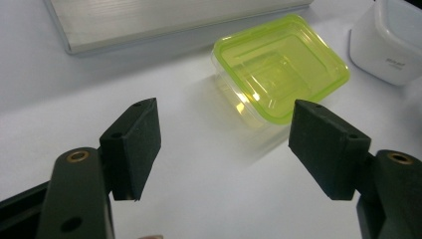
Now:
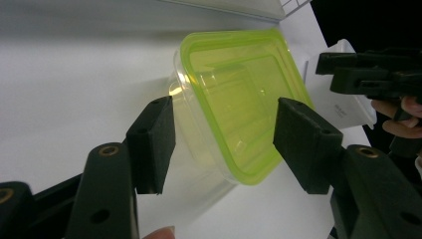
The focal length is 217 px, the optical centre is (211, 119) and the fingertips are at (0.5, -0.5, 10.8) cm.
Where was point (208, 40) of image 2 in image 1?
[232, 40]
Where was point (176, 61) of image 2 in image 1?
[214, 61]
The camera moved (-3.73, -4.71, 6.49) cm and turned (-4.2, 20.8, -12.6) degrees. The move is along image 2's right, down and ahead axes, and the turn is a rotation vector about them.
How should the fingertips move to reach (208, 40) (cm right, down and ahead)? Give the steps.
Same point in image 1: (232, 40)
Lens distortion: small
Without the rotation = (232, 40) rotated by (4.2, -20.8, 12.6) degrees = (172, 18)
Disparity in x = 172 − 208 = -36 px
Pixels from centre = 172 − 211 = -39 px
Depth = (focal length × move right − pixels from centre × move ahead) / disparity = (217 × (-3.73) − (-39) × 6.49) / (-36) = (-809.41 − (-253.11)) / (-36) = -556.3 / (-36) = 15.5 cm
Right of the camera = (x − centre x) × depth / focal length = (208 − 211) × 15.5 / 217 = -0.2 cm
Down from the camera = (y − centre y) × depth / focal length = (40 − 119) × 15.5 / 217 = -5.6 cm
Offset = (right, down, depth) − fingertips = (-0.2, -5.6, 15.5) − (0.5, -0.5, 10.8) = (-0.7, -5.1, 4.7) cm
Is that point where the fingertips would close? no
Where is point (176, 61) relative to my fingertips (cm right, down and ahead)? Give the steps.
Same point in image 1: (214, 61)
Lens distortion: small
Without the rotation = (214, 61) rotated by (4.2, -20.8, 12.6) degrees = (148, 33)
Disparity in x = 148 − 176 = -28 px
Pixels from centre = 148 − 211 = -63 px
Depth = (focal length × move right − pixels from centre × move ahead) / disparity = (217 × (-3.73) − (-63) × 6.49) / (-28) = (-809.41 − (-408.87)) / (-28) = -400.54 / (-28) = 14.3 cm
Right of the camera = (x − centre x) × depth / focal length = (176 − 211) × 14.3 / 217 = -2.3 cm
Down from the camera = (y − centre y) × depth / focal length = (61 − 119) × 14.3 / 217 = -3.8 cm
Offset = (right, down, depth) − fingertips = (-2.3, -3.8, 14.3) − (0.5, -0.5, 10.8) = (-2.8, -3.3, 3.5) cm
Is that point where the fingertips would close? no
